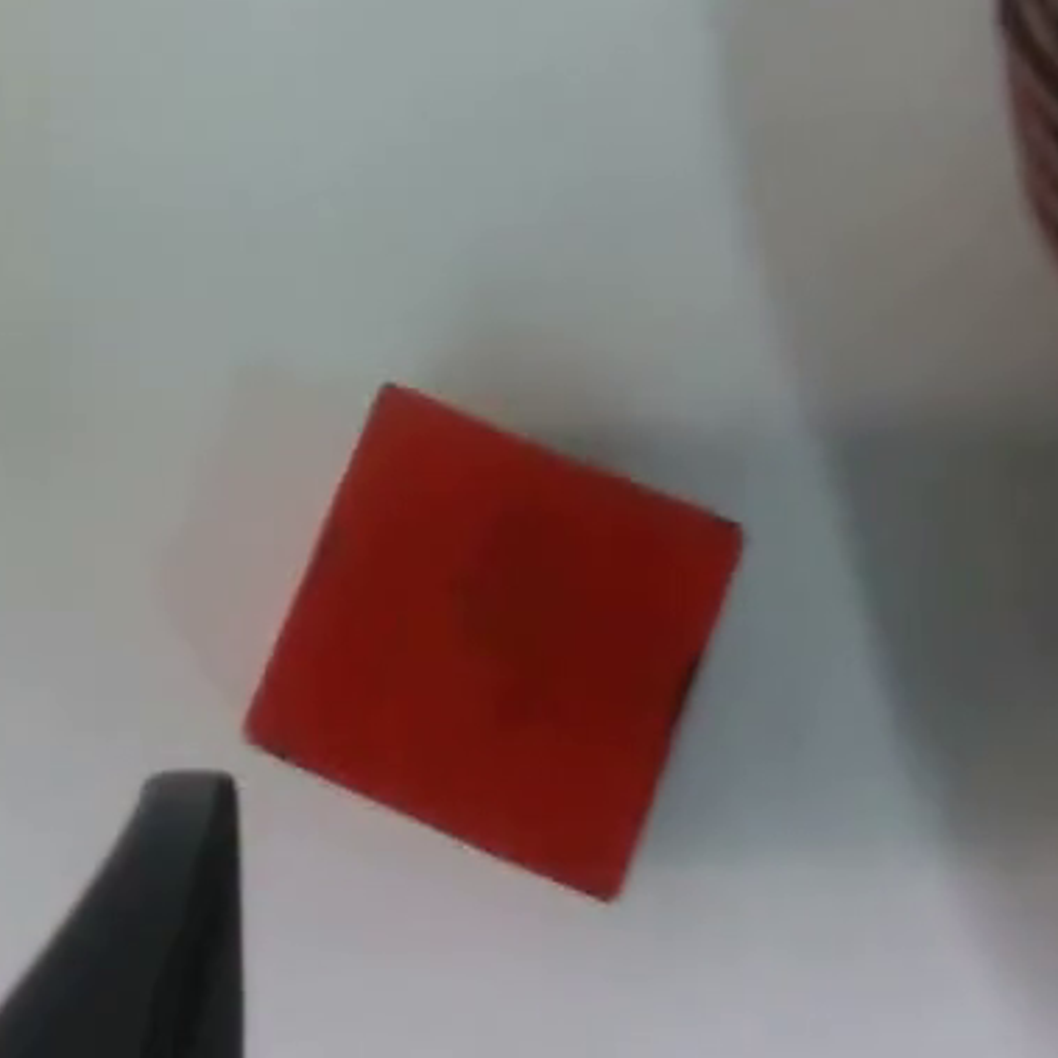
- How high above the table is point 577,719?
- 0.048 meters
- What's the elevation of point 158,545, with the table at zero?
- 0.000 meters
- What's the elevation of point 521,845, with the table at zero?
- 0.046 meters
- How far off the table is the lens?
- 0.258 meters
